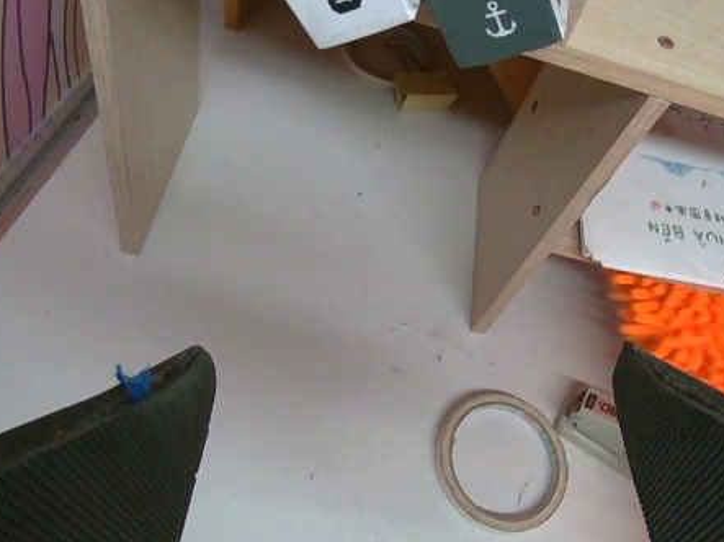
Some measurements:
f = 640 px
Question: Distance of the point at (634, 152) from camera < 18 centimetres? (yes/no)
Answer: No

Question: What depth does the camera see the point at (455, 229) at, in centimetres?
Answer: 52.3 centimetres

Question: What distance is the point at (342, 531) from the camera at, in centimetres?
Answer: 38.2 centimetres

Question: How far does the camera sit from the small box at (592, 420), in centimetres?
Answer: 42.1 centimetres

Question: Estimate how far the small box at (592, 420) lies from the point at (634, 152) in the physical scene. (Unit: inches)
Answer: 7.2 inches

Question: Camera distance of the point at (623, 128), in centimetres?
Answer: 30.4 centimetres

